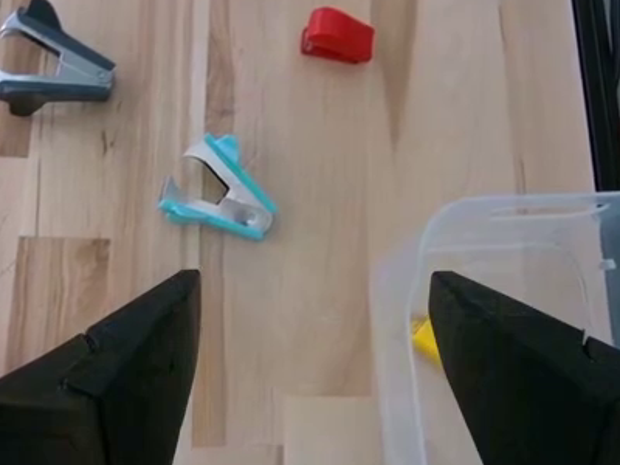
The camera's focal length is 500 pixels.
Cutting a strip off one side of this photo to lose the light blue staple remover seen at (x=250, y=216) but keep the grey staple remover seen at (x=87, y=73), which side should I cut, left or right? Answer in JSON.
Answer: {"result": "right"}
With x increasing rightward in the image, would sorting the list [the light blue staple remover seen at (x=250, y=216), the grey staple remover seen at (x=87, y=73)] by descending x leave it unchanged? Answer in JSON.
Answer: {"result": "yes"}
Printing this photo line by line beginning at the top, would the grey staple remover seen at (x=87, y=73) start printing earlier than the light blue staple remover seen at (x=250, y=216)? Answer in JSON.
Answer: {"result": "yes"}
